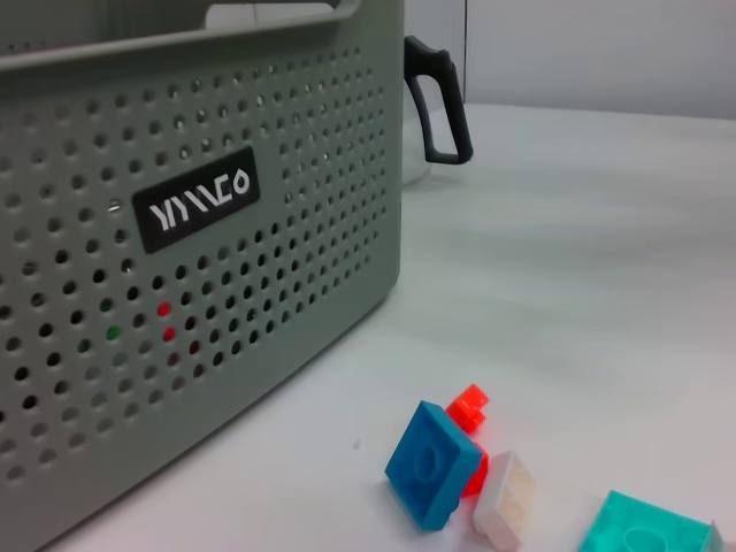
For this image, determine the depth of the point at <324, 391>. 12.7 inches.
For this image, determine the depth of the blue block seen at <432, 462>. 9.7 inches.
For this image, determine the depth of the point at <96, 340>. 9.0 inches.
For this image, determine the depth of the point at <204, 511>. 10.1 inches.
